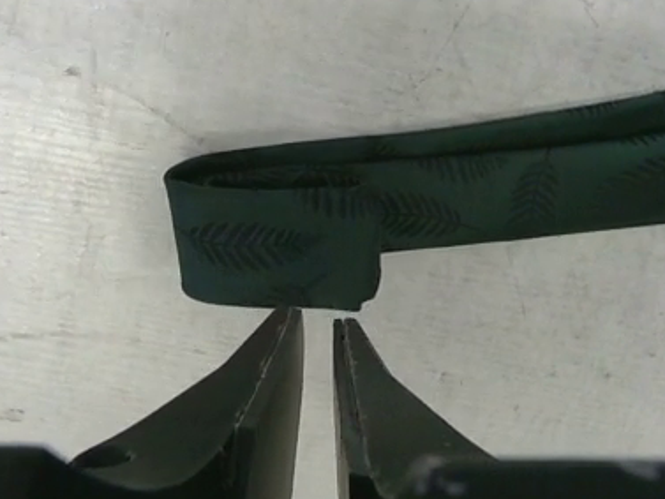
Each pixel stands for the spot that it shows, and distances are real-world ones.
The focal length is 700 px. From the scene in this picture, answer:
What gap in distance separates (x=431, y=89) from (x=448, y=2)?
0.091 ft

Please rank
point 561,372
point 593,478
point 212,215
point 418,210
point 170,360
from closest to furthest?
point 593,478
point 212,215
point 418,210
point 170,360
point 561,372

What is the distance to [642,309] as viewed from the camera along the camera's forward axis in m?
0.275

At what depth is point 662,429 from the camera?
0.300m

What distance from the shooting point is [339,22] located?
0.721ft

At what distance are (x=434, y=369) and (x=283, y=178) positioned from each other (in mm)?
102

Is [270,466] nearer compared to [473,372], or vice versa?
[270,466]

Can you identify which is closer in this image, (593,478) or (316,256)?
(593,478)

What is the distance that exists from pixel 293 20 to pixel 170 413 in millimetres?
158

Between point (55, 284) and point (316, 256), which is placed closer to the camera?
point (316, 256)

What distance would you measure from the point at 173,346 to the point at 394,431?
0.611ft

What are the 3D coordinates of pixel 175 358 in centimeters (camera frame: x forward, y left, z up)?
(25.9, 5.8, -4.1)

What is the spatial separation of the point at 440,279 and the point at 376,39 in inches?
3.56

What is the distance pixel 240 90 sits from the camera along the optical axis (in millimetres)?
225

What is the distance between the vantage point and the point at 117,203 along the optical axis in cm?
23.4

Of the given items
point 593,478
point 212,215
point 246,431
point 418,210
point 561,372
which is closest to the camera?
point 593,478

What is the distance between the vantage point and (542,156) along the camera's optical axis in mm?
236

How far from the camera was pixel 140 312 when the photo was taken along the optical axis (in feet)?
0.821

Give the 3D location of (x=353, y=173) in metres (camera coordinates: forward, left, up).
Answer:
(0.232, -0.007, 0.025)

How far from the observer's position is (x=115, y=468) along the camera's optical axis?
0.225 feet

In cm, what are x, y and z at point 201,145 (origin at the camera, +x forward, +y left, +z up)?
(23.0, 4.3, 3.4)

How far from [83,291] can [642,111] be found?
20.6cm

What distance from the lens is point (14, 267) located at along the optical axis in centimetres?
23.8
